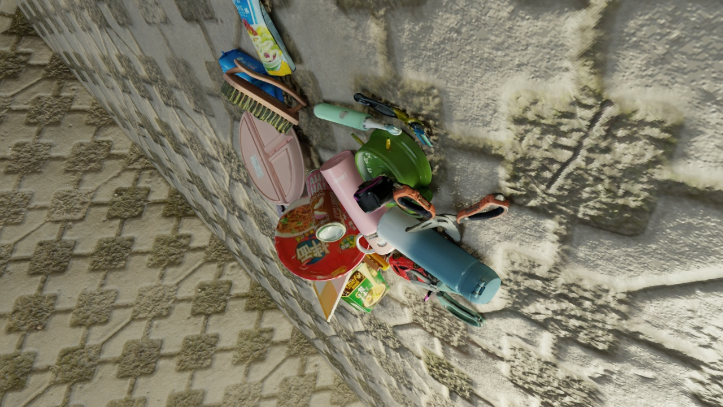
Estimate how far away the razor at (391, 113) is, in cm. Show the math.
Opposite edges: (354, 94), (432, 144)
Real size parallel to the image plane ~ 12.8 cm
Size in the image = sqrt((432 - 354)**2 + (144 - 94)**2) = 93 px
Focal length ~ 520 px
Distance from the camera = focal length * real size / size in the image = 520 * 12.8 / 93 = 71.6 cm
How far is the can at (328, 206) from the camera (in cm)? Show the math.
Opposite edges: (318, 169), (331, 242)
Real size parallel to the image plane ~ 14.4 cm
Size in the image = sqrt((331 - 318)**2 + (242 - 169)**2) = 74 px
Distance from the camera = focal length * real size / size in the image = 520 * 14.4 / 74 = 101.2 cm
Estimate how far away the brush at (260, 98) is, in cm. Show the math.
Opposite edges: (223, 75), (299, 121)
Real size parallel to the image plane ~ 15.4 cm
Size in the image = sqrt((299 - 223)**2 + (121 - 75)**2) = 89 px
Distance from the camera = focal length * real size / size in the image = 520 * 15.4 / 89 = 90.0 cm
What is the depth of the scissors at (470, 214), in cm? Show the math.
Opposite edges: (394, 200), (507, 211)
Real size parallel to the image plane ~ 16.1 cm
Size in the image = sqrt((507 - 394)**2 + (211 - 200)**2) = 114 px
Distance from the camera = focal length * real size / size in the image = 520 * 16.1 / 114 = 73.4 cm
